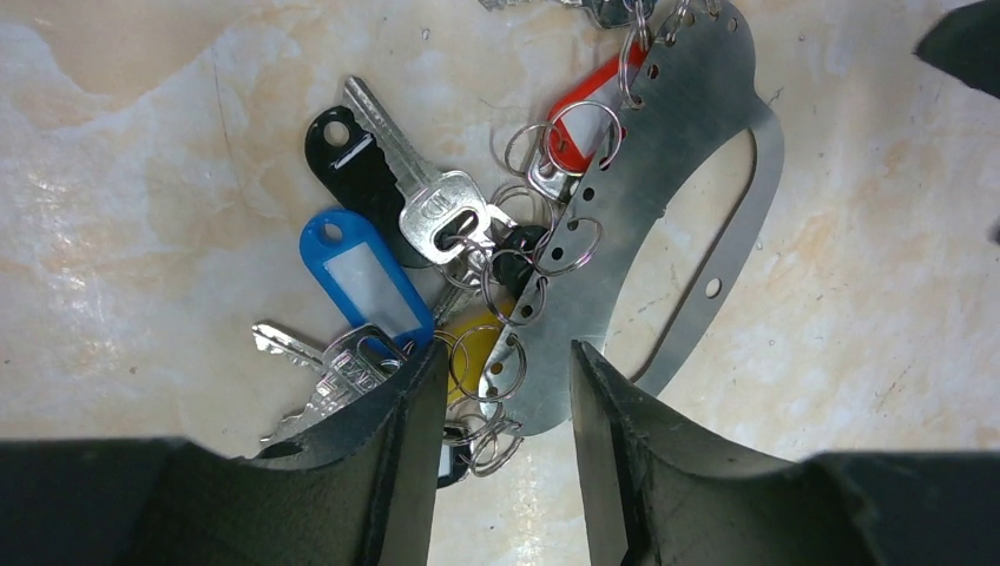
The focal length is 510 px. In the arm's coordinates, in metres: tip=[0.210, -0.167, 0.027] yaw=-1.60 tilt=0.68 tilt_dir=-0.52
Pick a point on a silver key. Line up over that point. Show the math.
Silver key: at (442, 195)
Where the gripper would land: (497, 337)
Gap right in the picture ≈ -0.015 m
Gap up in the picture ≈ 0.045 m
Picture right, in the arm's axes = (cos(yaw), sin(yaw)) = (cos(-1.60), sin(-1.60)) = (-0.029, -1.000)
Picture up, in the arm's axes = (-sin(yaw), cos(yaw)) = (1.000, -0.029)
Move = gap right × picture right + gap up × picture up = -0.015 × (-0.029, -1.000) + 0.045 × (1.000, -0.029) = (0.045, 0.014) m
New position = tip + move = (0.210, -0.167) + (0.045, 0.014) = (0.255, -0.153) m
Distance to move = √(0.045² + 0.014²) = 0.047 m
Lined up before moving (within 0.02 m)? 0.047 ≥ 0.02, so no
